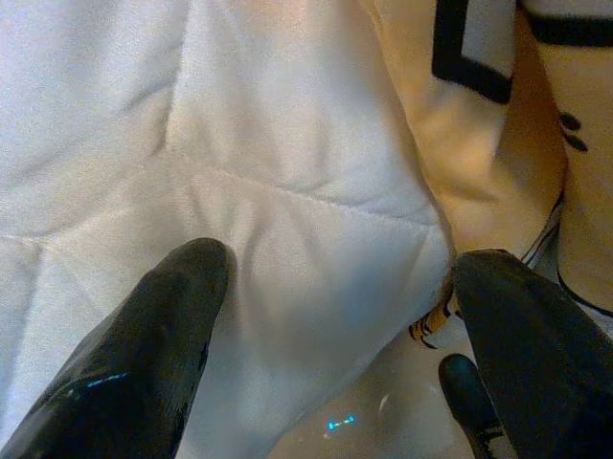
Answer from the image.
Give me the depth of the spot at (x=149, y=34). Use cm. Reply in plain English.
Roughly 8.3 cm from the viewpoint.

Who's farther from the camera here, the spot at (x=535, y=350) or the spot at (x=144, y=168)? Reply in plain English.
The spot at (x=144, y=168) is more distant.

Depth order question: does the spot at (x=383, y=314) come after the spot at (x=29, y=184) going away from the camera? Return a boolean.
True

